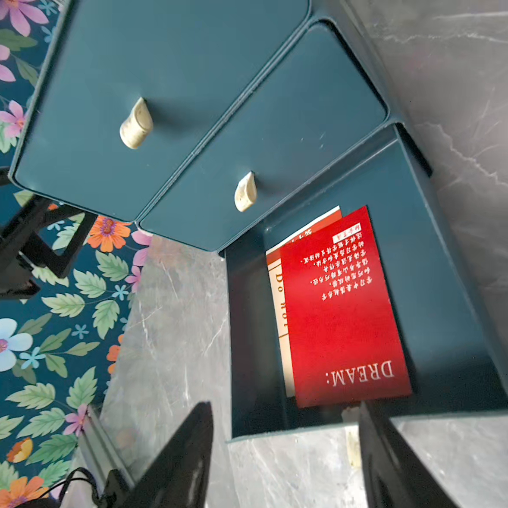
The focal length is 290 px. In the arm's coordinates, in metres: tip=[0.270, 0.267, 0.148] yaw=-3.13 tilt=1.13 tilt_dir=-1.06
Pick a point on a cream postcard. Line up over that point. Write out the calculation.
Cream postcard: at (280, 314)
Where the gripper would land: (430, 414)
Gap right in the picture ~ -0.121 m
Gap up in the picture ~ 0.081 m
Picture right, in the arm's axes = (cos(yaw), sin(yaw)) = (cos(-3.13), sin(-3.13)) = (-1.000, -0.012)
Picture up, in the arm's axes = (-sin(yaw), cos(yaw)) = (0.012, -1.000)
Move = gap right * picture right + gap up * picture up = -0.121 * (-1.000, -0.012) + 0.081 * (0.012, -1.000) = (0.122, -0.080) m
Target = tip + move = (0.270, 0.267) + (0.122, -0.080) = (0.392, 0.187) m
Distance to move = sqrt(0.122**2 + (-0.080)**2) = 0.146 m
Lined up already (within 0.02 m)? 0.146 >= 0.02, so no
